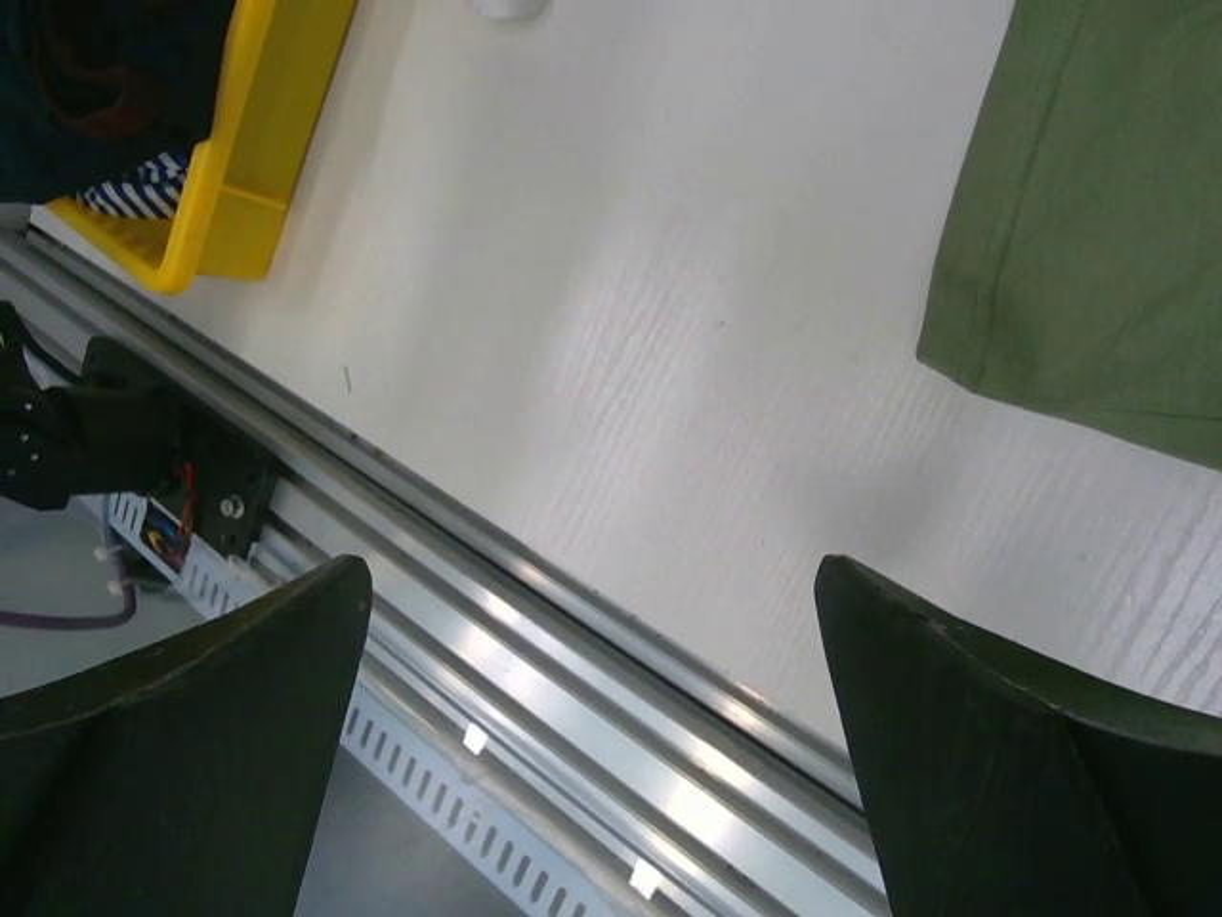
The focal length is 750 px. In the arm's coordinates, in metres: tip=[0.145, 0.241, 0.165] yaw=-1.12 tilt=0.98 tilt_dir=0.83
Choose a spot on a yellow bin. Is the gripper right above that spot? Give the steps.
Yellow bin: pixel (281, 48)
Spot straight below the gripper: (795, 520)
Gap right in the image ~ -0.239 m
Gap up in the image ~ 0.224 m
Image right, in the arm's axes = (cos(yaw), sin(yaw)) = (cos(-1.12), sin(-1.12)) = (0.436, -0.900)
Image up, in the arm's axes = (-sin(yaw), cos(yaw)) = (0.900, 0.436)
Move = gap right * image right + gap up * image up = -0.239 * (0.436, -0.900) + 0.224 * (0.900, 0.436) = (0.097, 0.313) m
New position = tip + move = (0.145, 0.241) + (0.097, 0.313) = (0.242, 0.554) m
Distance to move = sqrt(0.097**2 + 0.313**2) = 0.328 m
Lined up (within 0.02 m)? 0.328 >= 0.02, so no
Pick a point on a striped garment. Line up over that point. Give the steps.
Striped garment: pixel (146, 191)
Spot straight below the gripper: (795, 520)
Gap right in the image ~ -0.346 m
Gap up in the image ~ 0.171 m
Image right, in the arm's axes = (cos(yaw), sin(yaw)) = (cos(-1.12), sin(-1.12)) = (0.436, -0.900)
Image up, in the arm's axes = (-sin(yaw), cos(yaw)) = (0.900, 0.436)
Move = gap right * image right + gap up * image up = -0.346 * (0.436, -0.900) + 0.171 * (0.900, 0.436) = (0.003, 0.386) m
New position = tip + move = (0.145, 0.241) + (0.003, 0.386) = (0.148, 0.627) m
Distance to move = sqrt(0.003**2 + 0.386**2) = 0.386 m
Already lined up (within 0.02 m)? 0.386 >= 0.02, so no
